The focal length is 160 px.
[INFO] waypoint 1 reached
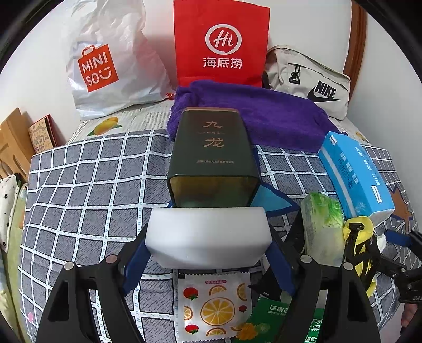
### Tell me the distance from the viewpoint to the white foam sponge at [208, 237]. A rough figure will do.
4 inches

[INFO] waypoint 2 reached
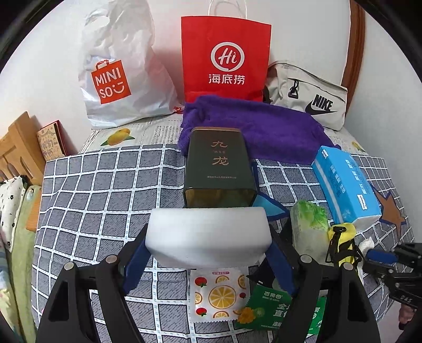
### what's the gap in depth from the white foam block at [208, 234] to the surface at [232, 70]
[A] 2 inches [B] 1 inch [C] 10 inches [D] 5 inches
[C]

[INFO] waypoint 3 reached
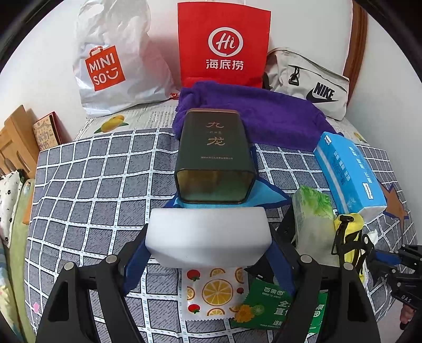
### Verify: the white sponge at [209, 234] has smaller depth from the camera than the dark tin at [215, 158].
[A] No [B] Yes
[B]

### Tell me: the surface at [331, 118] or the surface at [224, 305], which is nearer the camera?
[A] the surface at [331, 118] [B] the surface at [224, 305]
[B]

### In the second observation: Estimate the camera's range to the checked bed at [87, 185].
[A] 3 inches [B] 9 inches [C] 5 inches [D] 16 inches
[B]

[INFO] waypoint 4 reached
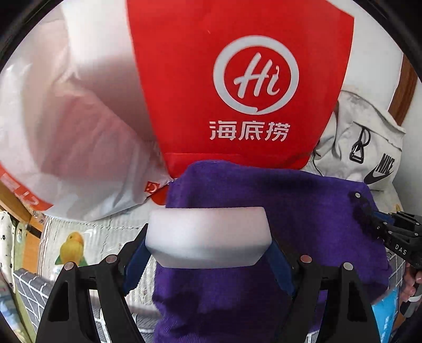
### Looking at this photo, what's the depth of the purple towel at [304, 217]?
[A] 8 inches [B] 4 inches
[A]

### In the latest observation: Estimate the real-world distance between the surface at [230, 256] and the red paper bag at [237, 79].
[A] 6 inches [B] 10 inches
[A]

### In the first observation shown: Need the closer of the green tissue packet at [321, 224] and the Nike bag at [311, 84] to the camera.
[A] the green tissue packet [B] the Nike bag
[A]

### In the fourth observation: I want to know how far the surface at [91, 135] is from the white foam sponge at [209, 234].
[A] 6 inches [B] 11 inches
[A]

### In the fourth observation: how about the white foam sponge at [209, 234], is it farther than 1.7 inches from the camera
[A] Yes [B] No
[A]

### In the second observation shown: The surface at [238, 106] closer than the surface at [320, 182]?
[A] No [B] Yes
[A]

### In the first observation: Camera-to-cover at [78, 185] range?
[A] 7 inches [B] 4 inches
[A]

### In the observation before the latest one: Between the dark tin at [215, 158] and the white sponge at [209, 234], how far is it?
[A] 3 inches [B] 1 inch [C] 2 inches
[A]

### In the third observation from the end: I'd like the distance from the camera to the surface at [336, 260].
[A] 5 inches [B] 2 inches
[A]

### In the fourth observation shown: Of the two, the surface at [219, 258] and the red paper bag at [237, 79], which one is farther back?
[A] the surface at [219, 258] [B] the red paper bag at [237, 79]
[B]

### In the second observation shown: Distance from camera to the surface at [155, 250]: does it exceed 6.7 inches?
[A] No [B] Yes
[A]

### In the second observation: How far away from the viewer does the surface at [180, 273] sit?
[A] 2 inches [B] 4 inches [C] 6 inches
[C]

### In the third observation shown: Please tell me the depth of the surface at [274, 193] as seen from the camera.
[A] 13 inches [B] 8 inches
[B]

